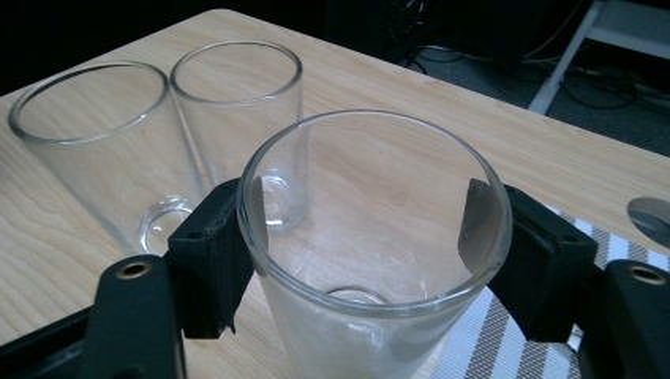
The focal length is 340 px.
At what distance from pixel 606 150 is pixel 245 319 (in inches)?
12.77

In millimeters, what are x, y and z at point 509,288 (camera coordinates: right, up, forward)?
(42, -23, 81)

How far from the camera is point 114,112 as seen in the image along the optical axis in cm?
18.1

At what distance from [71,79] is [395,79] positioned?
288 mm

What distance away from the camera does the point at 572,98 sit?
149.2 cm

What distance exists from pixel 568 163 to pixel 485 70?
5.040 feet

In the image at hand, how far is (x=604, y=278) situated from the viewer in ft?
0.208

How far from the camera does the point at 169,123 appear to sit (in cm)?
15.1

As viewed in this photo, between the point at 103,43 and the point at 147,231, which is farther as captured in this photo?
the point at 103,43

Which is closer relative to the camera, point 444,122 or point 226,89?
point 226,89

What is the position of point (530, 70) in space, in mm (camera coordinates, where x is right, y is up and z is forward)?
(942, 574, 1638)

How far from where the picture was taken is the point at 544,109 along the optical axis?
1386 millimetres

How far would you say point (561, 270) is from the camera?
2.67 inches

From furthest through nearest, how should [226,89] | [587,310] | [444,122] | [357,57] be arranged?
[357,57]
[444,122]
[226,89]
[587,310]

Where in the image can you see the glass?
(372, 261)

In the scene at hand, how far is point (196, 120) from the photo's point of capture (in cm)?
15.7

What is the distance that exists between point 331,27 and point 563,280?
1412mm

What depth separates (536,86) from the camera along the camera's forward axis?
1.544 m
